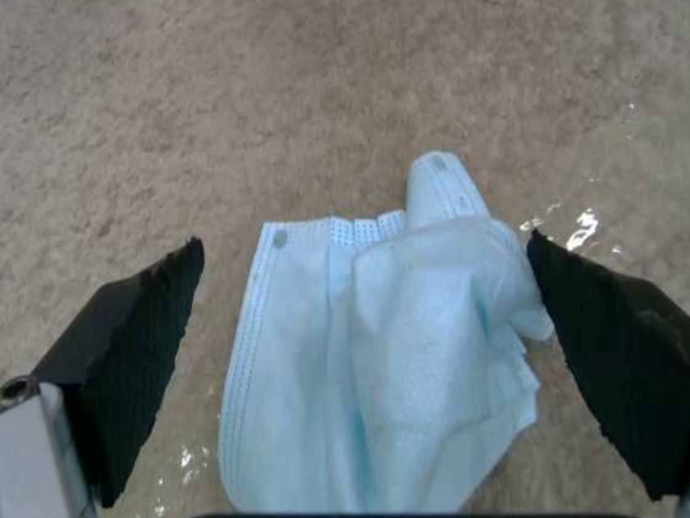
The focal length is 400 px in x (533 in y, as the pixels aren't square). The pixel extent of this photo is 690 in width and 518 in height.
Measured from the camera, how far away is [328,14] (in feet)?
0.68

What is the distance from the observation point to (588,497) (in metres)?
0.11

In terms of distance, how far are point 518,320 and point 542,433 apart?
0.03m

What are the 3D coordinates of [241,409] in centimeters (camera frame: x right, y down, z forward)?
(-3.1, 3.3, 11.7)

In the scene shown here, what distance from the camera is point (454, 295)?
0.10 meters

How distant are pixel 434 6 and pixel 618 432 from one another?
0.16m

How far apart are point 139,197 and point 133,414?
116 millimetres

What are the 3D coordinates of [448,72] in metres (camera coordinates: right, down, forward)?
(0.046, -0.062, 0.178)

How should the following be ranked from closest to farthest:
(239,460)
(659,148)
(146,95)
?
(239,460) → (659,148) → (146,95)

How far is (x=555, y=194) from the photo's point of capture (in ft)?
0.49

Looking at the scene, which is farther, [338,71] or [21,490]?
[338,71]

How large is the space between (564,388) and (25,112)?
0.904 ft

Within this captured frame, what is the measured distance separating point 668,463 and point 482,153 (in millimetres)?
102

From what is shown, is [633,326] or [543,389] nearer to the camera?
[633,326]

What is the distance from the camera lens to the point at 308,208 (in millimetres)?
162

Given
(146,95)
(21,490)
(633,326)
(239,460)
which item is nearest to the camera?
(21,490)

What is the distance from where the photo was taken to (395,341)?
9.9 centimetres

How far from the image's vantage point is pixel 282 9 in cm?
21.4

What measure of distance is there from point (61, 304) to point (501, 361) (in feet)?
0.55

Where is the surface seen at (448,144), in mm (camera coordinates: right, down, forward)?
(42, -35, 164)

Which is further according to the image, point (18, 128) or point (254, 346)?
point (18, 128)

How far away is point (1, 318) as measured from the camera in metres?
0.16

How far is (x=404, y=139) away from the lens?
168 millimetres
